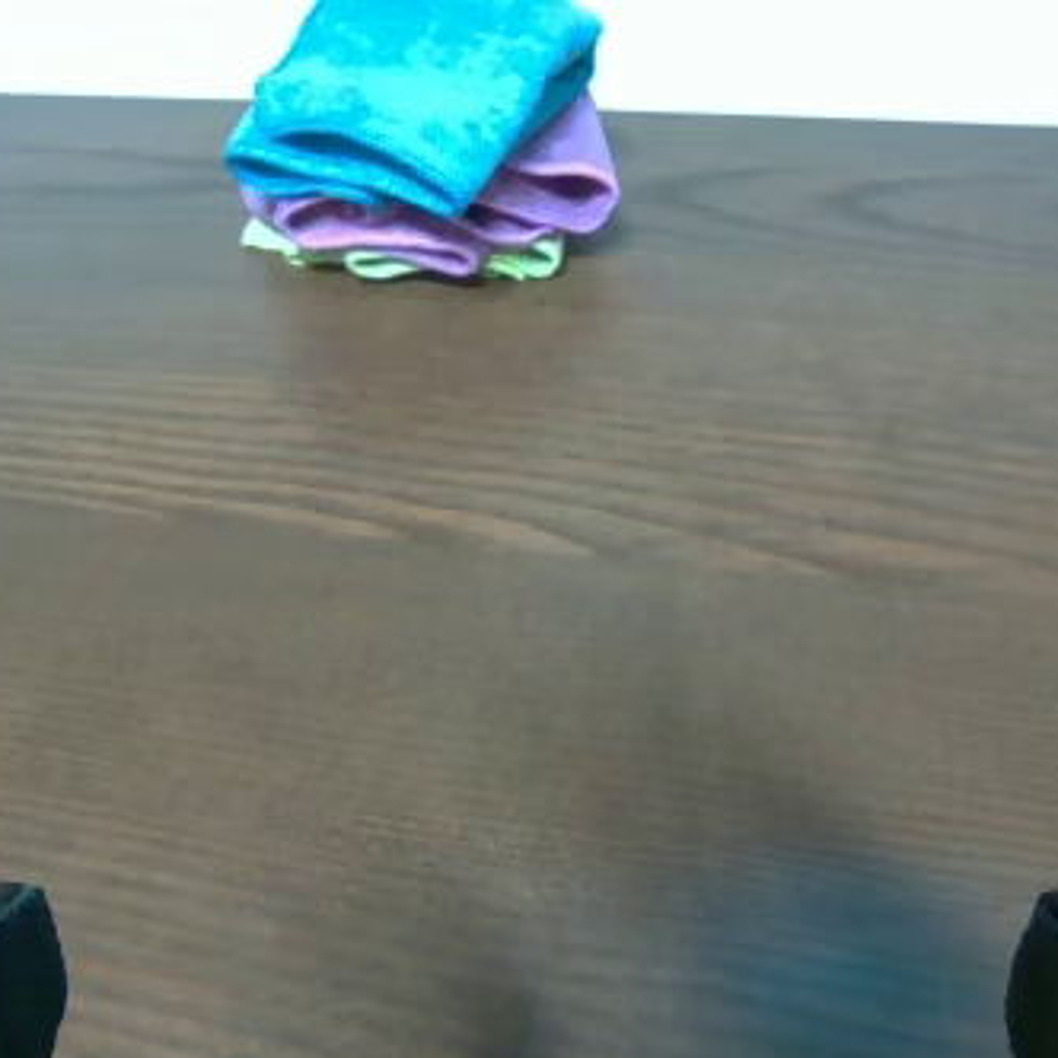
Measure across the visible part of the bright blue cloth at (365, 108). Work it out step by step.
Real span ≈ 12.3 cm
Endpoints: (250, 108), (562, 108)
Span in the image = 562 - 250 = 312 px
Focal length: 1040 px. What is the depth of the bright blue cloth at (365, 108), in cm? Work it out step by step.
Depth = focal length · real span / span in the image = 1040 · 12.3 / 312 = 41.0 cm
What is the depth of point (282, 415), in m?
0.378
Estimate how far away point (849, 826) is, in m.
0.254
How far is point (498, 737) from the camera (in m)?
0.275
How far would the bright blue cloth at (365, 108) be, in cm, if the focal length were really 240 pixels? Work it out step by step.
Depth = focal length · real span / span in the image = 240 · 12.3 / 312 = 9.5 cm
